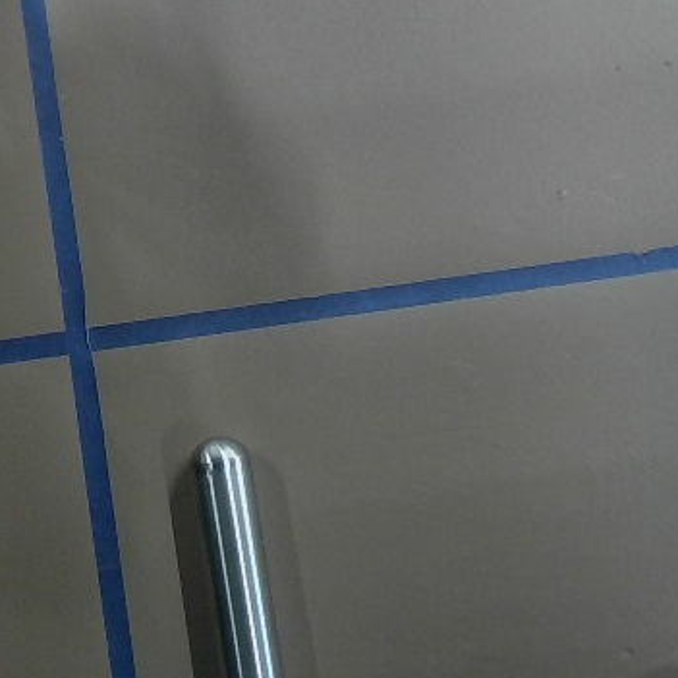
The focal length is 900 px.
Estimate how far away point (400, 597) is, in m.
0.367
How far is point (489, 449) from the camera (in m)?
0.370
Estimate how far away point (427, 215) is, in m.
0.372
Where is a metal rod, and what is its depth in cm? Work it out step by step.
Pixel: (225, 483)
Edge pixels: (220, 616), (268, 609)
Apparent span = sqrt((268 - 220)**2 + (616 - 609)**2) = 49 px
Physical span ~ 1.9 cm
Distance from the camera = focal length * physical span / apparent span = 900 * 1.9 / 49 = 34.9 cm
